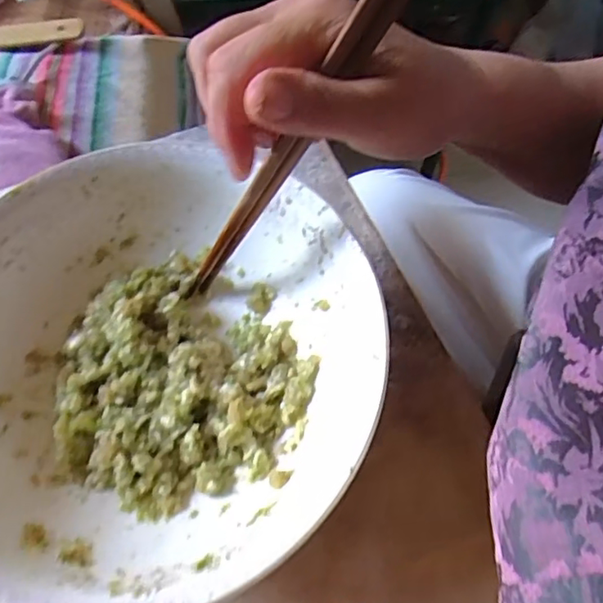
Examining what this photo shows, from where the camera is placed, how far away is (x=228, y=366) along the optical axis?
0.315m

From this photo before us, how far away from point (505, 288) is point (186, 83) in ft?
1.298

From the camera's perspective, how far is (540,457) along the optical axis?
7.88 inches

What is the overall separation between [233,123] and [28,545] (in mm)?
194

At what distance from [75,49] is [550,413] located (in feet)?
1.773

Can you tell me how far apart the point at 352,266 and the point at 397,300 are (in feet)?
0.249

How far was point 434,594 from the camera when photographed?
28.0 centimetres

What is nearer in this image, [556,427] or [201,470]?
[556,427]

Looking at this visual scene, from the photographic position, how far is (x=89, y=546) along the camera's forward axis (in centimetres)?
26.3

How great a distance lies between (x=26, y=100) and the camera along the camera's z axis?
0.487m

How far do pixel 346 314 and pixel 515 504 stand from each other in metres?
0.114

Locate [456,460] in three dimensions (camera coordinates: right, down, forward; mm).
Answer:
(79, 79, 301)

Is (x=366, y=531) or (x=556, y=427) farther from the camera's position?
(x=366, y=531)

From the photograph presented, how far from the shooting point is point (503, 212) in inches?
19.65

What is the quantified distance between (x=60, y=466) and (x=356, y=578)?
0.150 metres

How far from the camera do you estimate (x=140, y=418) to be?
29.4 cm

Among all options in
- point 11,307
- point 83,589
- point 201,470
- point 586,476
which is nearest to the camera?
point 586,476

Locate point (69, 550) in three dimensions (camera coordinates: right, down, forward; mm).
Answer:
(-98, 104, 257)

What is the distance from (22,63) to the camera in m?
0.512

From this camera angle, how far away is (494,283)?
46.6 centimetres

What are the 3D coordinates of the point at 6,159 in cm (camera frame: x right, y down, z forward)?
(-23.2, -11.3, 44.8)

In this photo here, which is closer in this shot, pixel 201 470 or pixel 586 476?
pixel 586 476

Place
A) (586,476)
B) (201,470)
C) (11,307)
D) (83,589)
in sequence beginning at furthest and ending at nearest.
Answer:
(11,307) > (201,470) > (83,589) > (586,476)
